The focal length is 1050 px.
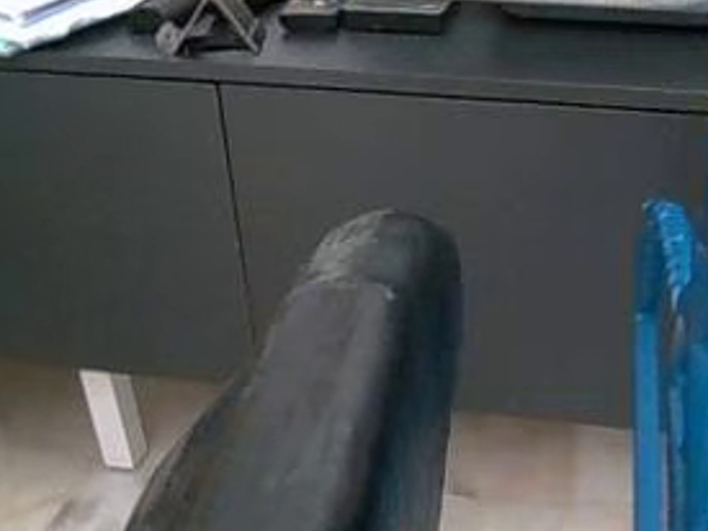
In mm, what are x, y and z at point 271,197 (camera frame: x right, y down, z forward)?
(-71, -61, 970)

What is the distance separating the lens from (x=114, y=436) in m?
1.331

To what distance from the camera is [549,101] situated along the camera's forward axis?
0.835 m

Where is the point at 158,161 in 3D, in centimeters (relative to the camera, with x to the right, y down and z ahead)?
(-17.2, -9.4, 98.7)

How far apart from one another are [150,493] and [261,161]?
2.936 ft

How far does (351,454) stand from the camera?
62 millimetres

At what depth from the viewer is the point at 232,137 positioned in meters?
0.949

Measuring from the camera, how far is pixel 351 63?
2.953ft

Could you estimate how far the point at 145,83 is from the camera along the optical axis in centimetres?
94.8

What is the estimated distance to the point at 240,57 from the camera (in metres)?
0.932

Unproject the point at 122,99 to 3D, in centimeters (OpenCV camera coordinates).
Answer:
(-19.9, -14.5, 96.3)

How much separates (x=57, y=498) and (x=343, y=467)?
4.383ft

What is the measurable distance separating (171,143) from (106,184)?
0.087 meters

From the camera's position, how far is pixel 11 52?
96.0cm

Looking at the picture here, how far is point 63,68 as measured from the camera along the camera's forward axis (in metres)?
0.966
